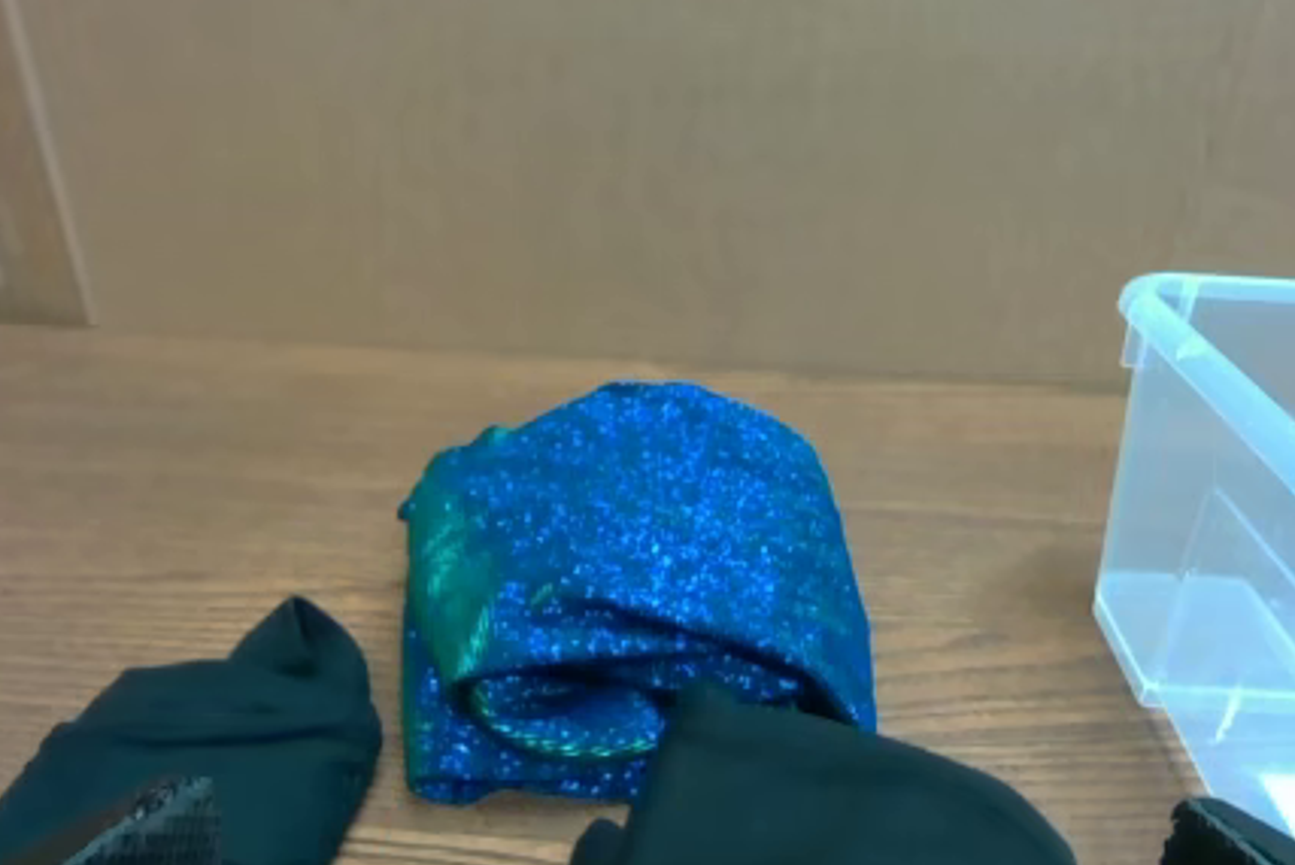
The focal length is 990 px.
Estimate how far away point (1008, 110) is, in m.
0.547
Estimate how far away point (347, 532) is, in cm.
44.4
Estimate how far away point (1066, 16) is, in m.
0.523
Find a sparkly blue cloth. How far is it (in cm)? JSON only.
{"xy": [626, 532], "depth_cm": 32.0}
